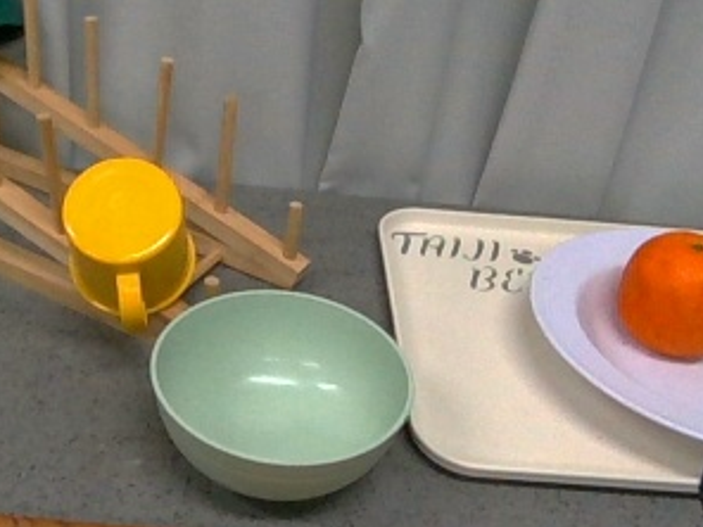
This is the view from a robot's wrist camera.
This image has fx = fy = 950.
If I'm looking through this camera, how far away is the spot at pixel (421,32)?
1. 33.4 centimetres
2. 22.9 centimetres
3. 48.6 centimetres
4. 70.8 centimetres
4. 70.8 centimetres
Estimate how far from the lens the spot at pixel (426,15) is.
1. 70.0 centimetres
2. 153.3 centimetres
1. 70.0 centimetres
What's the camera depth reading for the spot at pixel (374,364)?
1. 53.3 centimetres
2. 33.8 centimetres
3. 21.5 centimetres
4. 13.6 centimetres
1. 53.3 centimetres
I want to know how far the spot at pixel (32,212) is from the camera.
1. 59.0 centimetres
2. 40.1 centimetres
1. 59.0 centimetres
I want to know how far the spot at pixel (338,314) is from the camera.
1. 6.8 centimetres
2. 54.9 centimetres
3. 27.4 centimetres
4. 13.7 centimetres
2. 54.9 centimetres
